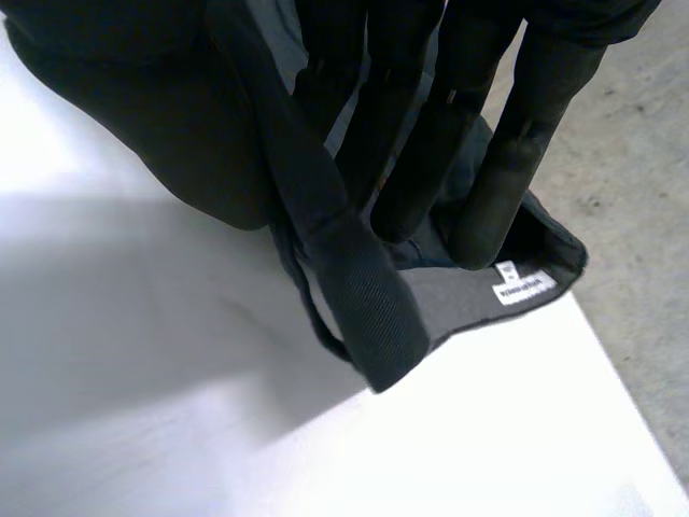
Query: Tell me which of the point at [503, 366] and the point at [636, 491] is more distant from the lens.
Result: point at [636, 491]
Query: Depth reading at the point at [602, 162] (m)? Digits only.
Result: 0.530
Query: is the camera less than 0.22 m away from the point at [567, 113]
(Y/N)
Result: N.
Query: How far away from the viewer does the point at [293, 382] sit (m)? Digits only.
Result: 0.180
Query: What distance separates the point at [16, 255] from the camera (m)? Digits only.
Result: 0.139
